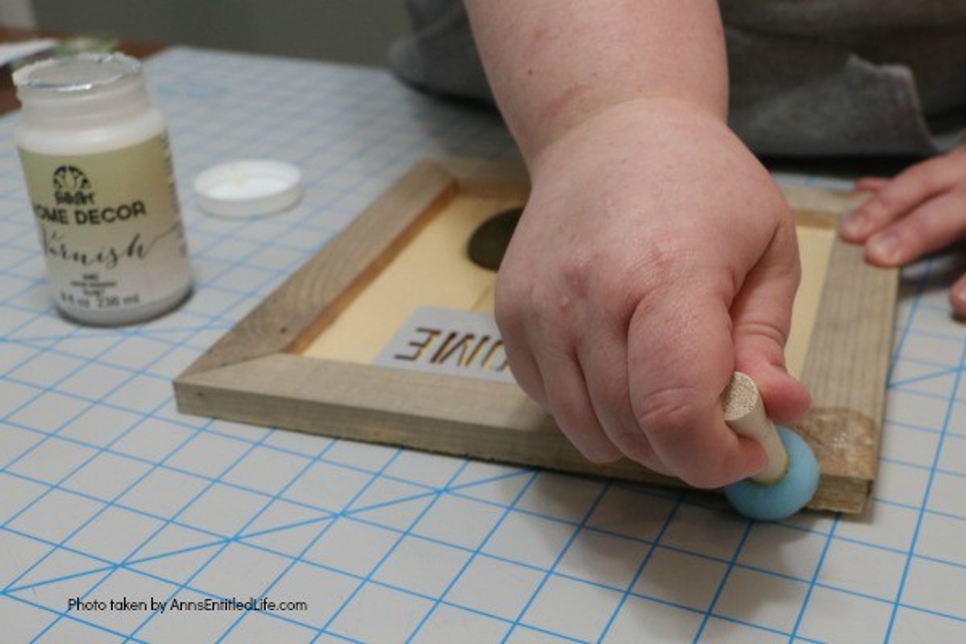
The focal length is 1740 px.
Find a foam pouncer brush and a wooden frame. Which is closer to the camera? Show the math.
Foam pouncer brush: pixel (781, 458), depth ~ 59.0 cm
Wooden frame: pixel (493, 406), depth ~ 65.2 cm
Depths: 59.0 < 65.2
Answer: foam pouncer brush
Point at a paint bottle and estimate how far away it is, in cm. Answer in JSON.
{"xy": [100, 189], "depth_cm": 69.2}
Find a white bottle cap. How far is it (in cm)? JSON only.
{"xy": [248, 189], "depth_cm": 88.0}
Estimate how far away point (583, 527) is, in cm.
61.4
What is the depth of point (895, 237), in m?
0.764
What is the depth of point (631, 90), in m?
0.603
